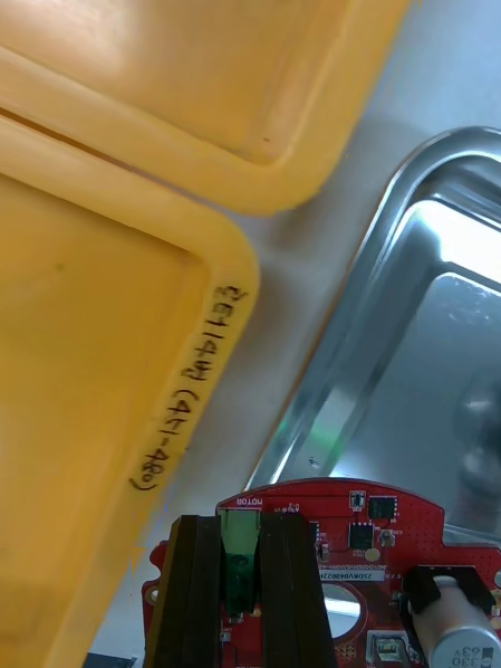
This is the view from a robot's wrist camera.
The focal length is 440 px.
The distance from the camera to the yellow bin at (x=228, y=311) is 145 millimetres.
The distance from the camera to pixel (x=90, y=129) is 121 millimetres.
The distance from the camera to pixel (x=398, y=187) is 205 millimetres.
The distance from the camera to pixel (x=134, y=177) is 128 millimetres.
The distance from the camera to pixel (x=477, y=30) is 186 millimetres.
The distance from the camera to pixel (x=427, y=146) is 195 millimetres.
